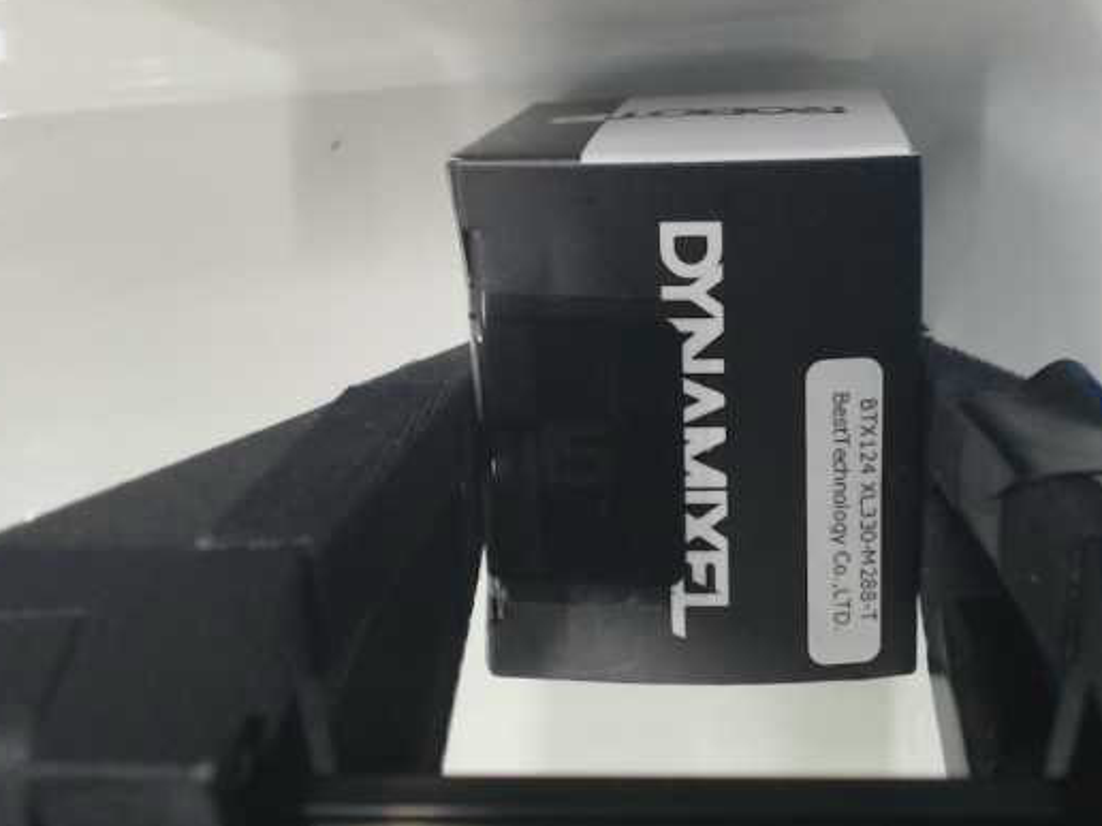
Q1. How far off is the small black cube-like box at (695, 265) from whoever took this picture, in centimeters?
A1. 13.2

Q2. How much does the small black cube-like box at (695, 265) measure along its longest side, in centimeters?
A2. 6.8

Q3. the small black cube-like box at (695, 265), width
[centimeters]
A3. 4.3

